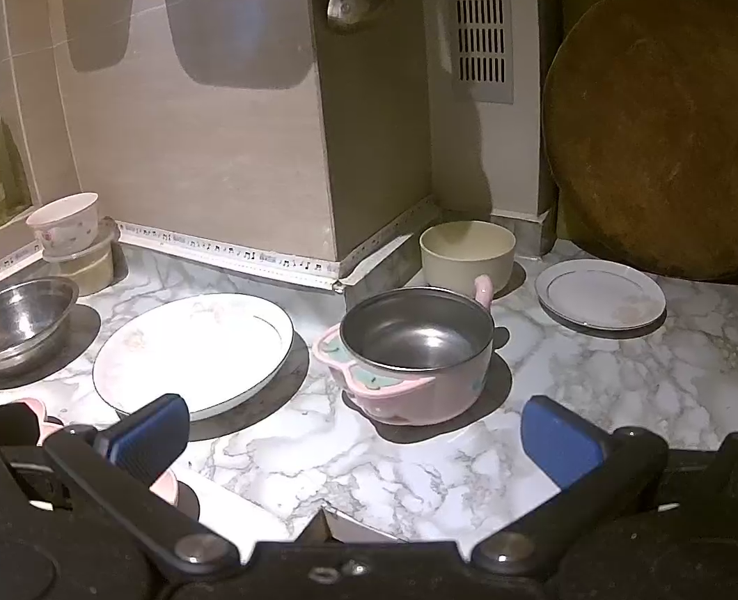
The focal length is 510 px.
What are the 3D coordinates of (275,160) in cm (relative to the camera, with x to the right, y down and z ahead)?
(-9.4, -14.0, 50.5)

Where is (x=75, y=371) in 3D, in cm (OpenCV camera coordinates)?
(-32.9, 8.3, 51.6)

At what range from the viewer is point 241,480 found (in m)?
0.38

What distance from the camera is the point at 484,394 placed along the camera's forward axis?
0.45 m

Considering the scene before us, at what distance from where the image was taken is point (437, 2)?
1.876ft

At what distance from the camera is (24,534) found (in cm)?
5.1

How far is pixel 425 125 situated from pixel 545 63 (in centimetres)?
17.8

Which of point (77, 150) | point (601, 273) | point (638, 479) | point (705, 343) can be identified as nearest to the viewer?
point (638, 479)

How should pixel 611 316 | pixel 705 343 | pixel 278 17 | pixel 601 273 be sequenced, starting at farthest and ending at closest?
pixel 601 273
pixel 611 316
pixel 705 343
pixel 278 17

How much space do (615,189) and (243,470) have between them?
1.708ft

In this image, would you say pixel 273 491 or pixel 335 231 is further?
pixel 335 231

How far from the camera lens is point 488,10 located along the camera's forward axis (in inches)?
21.56

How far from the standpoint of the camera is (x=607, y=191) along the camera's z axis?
0.59 metres

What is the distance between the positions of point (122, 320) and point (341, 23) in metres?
0.44

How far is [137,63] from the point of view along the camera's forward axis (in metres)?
0.54

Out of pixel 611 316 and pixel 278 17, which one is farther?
pixel 611 316

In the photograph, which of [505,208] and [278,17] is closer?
[278,17]

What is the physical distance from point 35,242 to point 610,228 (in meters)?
0.82

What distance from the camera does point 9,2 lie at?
1.714 feet

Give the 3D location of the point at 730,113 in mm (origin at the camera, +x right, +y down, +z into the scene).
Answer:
(414, -206, 459)

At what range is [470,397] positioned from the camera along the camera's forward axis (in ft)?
1.32

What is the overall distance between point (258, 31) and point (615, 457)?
479 millimetres

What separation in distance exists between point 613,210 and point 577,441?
0.57 m
